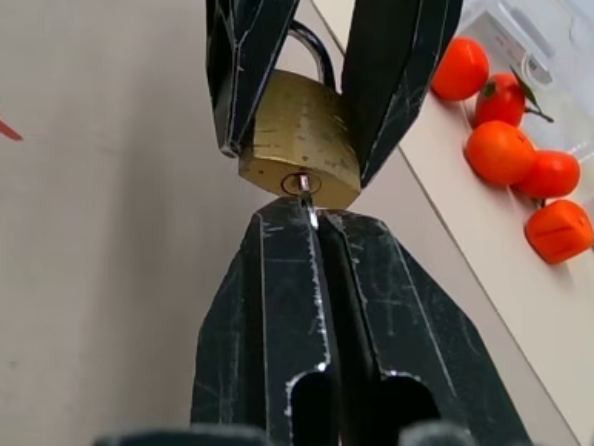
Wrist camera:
Is point <490, 17> farther from the camera than point <166, 434>?
Answer:
Yes
I'd like to know the distance between point <490, 17> and point <411, 65>. In millimeters, please. Reply in plain English.
Answer:
The 3D distance between point <490, 17> and point <411, 65> comes to 406 millimeters.
Work out how far point <411, 65> is from the camera's viewpoint. In millimeters, please. Reply in plain English.
Answer:
Measured from the camera, point <411, 65> is 122 millimeters away.
What margin of depth does point <403, 8> have over point <505, 397> in millimeters? Reply in plain English.
Answer:
Depth-wise, point <403, 8> exceeds point <505, 397> by 67 millimeters.
Tell me how far into the scene point <108, 248> sits, measured from the camera. In millimeters, please. Reply in plain English.
Answer:
The depth of point <108, 248> is 174 millimeters.
Distance of point <79, 129> from the lens in millimeters? Reply in plain English.
Answer:
The z-distance from the camera to point <79, 129> is 190 millimeters.
